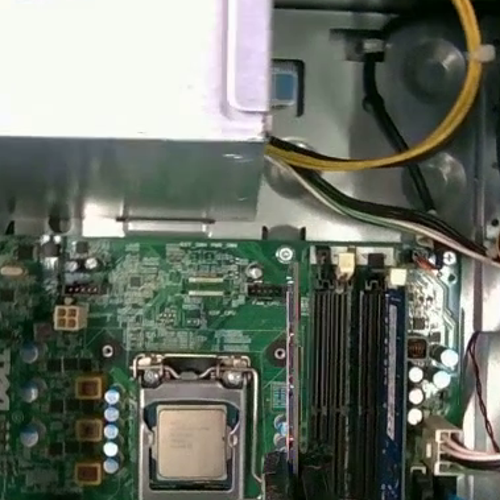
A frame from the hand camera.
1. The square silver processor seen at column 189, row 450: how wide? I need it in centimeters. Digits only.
3.0
